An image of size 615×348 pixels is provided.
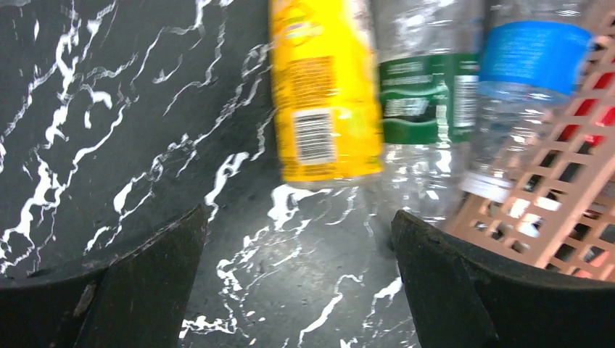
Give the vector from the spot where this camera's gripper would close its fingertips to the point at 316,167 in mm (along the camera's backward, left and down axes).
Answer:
(-36, -11, -25)

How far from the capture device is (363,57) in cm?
18.5

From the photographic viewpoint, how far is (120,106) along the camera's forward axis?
0.776ft

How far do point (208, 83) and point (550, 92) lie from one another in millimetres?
233

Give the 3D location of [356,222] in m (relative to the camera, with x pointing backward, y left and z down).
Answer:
(-0.268, -0.046, 0.039)

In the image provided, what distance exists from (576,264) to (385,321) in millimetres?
159

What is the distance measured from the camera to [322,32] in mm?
177

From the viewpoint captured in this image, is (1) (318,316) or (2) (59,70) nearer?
(2) (59,70)

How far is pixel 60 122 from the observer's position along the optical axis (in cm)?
23.5

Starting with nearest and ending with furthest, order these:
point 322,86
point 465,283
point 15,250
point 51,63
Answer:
point 465,283, point 322,86, point 51,63, point 15,250

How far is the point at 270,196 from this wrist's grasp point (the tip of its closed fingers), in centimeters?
11.1

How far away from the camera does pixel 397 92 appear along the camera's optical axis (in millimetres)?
201

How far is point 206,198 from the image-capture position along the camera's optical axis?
0.254 m

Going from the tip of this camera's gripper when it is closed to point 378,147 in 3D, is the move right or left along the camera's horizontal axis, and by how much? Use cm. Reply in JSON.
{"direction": "right", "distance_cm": 5.0}

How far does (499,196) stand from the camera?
0.224 metres

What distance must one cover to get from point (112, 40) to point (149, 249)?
20.2 cm

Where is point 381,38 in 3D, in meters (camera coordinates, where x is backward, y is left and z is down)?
(-0.201, -0.051, -0.090)

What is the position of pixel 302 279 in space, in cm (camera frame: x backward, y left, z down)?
(-27.4, -0.1, 9.0)

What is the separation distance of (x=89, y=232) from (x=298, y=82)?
0.688 feet

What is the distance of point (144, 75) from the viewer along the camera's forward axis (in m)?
0.234

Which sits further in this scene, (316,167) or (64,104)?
(64,104)

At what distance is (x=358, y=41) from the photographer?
18.3 cm

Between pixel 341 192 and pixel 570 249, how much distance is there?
0.636 feet

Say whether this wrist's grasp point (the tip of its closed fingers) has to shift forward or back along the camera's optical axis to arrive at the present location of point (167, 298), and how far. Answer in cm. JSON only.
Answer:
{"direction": "back", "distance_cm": 4.1}

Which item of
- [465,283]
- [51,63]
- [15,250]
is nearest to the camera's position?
[465,283]

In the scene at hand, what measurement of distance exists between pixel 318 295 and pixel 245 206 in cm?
10.3
